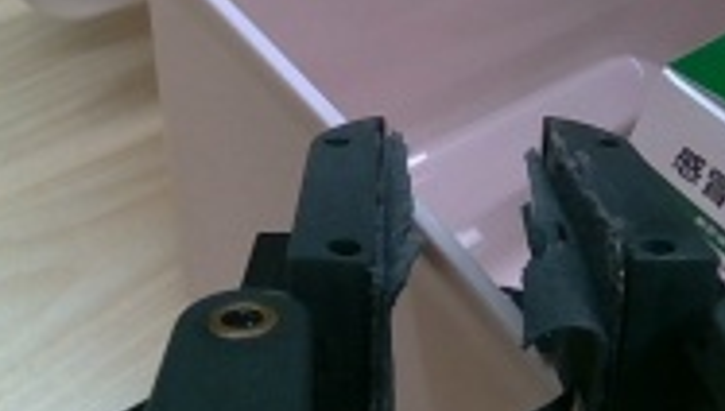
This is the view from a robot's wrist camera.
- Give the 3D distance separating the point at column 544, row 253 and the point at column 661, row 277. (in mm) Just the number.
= 17
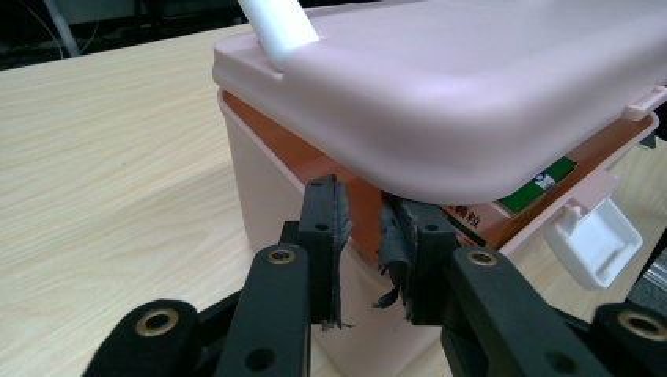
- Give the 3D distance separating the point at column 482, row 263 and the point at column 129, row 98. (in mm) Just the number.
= 429
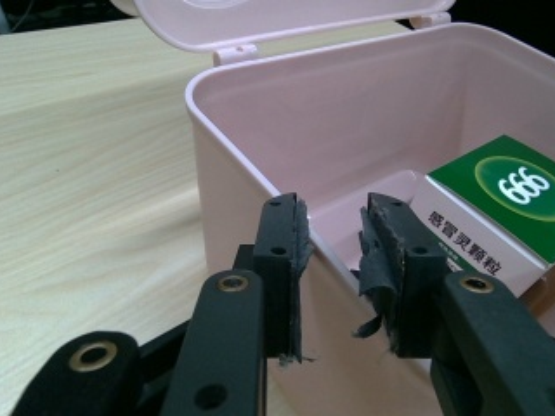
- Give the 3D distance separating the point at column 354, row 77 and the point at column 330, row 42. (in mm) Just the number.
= 324
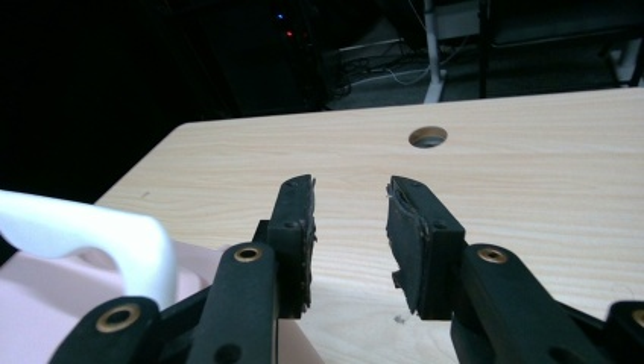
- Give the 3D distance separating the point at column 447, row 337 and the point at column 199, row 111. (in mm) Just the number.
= 1553
